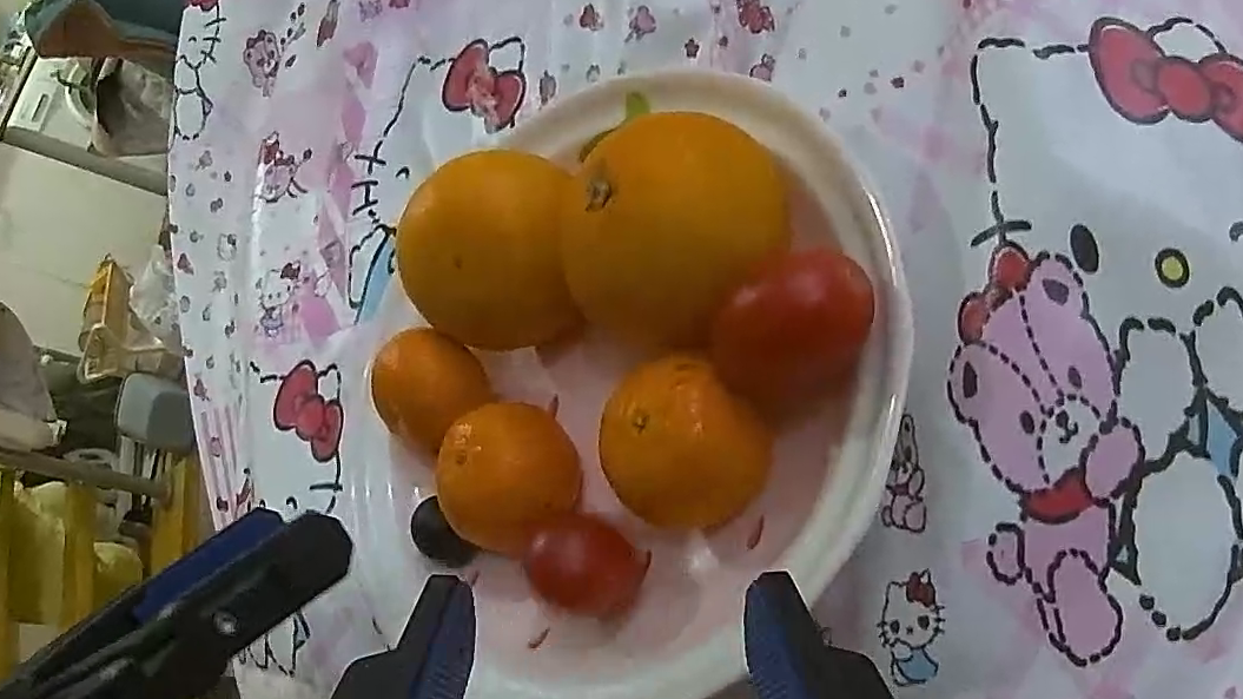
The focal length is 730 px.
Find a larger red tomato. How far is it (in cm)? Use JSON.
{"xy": [792, 331], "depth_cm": 14.6}
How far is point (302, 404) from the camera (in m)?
0.292
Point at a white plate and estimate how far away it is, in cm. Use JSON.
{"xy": [636, 687], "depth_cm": 16.1}
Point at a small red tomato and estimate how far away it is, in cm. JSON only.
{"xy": [583, 564], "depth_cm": 17.9}
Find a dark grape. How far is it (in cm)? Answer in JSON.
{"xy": [438, 531], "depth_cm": 22.3}
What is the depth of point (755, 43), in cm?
20.0
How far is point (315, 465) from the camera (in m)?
0.282
